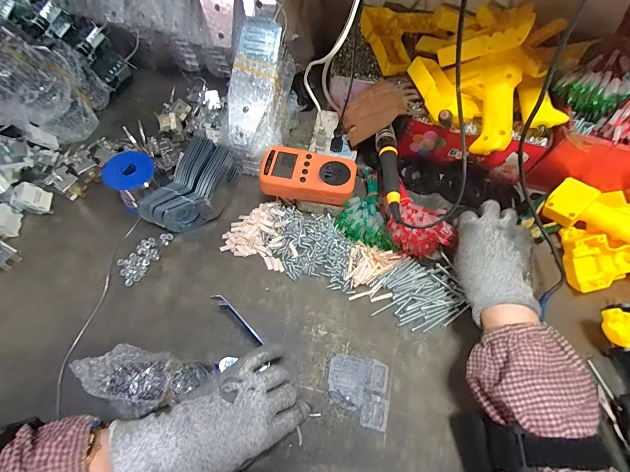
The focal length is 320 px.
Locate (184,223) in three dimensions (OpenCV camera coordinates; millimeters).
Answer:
(-181, -18, 442)

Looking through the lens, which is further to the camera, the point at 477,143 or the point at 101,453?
the point at 477,143

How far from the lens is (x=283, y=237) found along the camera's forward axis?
44.7 cm

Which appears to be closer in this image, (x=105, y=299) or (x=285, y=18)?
(x=105, y=299)

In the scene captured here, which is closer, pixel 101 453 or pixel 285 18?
pixel 101 453

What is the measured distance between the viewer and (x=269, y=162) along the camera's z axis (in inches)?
17.12

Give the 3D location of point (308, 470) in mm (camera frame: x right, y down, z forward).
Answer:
(-7, 244, 331)

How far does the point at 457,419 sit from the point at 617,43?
0.50 m

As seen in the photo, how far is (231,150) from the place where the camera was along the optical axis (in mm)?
462

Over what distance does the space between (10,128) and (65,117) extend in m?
0.07

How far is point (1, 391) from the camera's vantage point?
349 mm

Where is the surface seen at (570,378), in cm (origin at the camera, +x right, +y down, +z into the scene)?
(22.2, 12.4, 27.7)

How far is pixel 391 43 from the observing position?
53.2cm

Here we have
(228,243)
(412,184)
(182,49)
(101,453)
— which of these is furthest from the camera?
(182,49)

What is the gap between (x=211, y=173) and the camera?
0.44m

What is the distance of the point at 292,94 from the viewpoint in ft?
1.75

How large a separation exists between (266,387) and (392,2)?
64.9 cm

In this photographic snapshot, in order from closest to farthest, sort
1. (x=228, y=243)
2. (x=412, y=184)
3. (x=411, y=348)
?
(x=411, y=348), (x=228, y=243), (x=412, y=184)

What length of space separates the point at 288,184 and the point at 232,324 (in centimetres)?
19.3

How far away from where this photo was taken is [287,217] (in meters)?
0.46

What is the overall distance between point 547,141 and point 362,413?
450 mm

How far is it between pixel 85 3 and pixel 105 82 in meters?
0.11

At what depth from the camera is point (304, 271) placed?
431 millimetres
